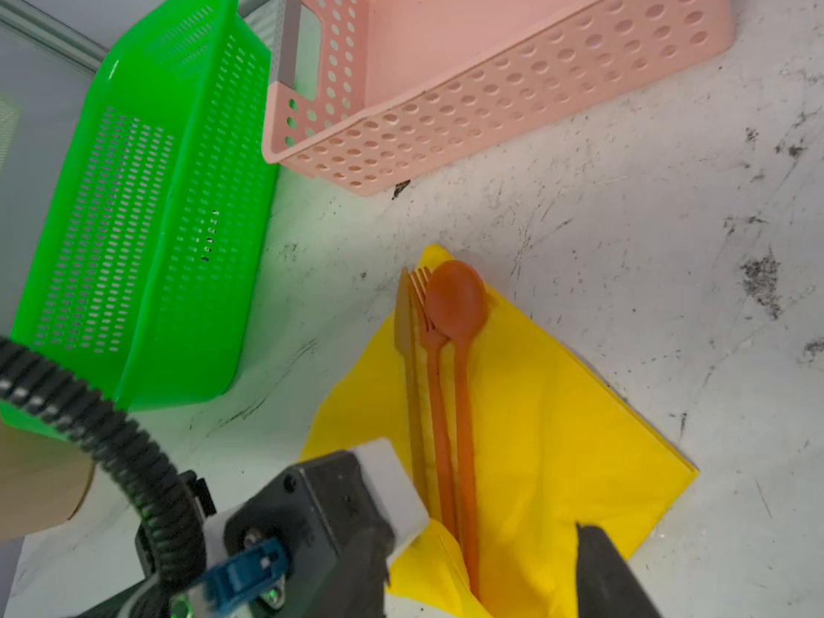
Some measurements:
**Measuring x from the photo's centre, increasing to the left, is the yellow napkin seen at (x=572, y=459)'s horizontal error positive or negative?**
Negative

**Drag the yellow napkin seen at (x=572, y=459) horizontally toward the nearest side edge of the frame. Which of its sides is at the back, right or left?**
Left

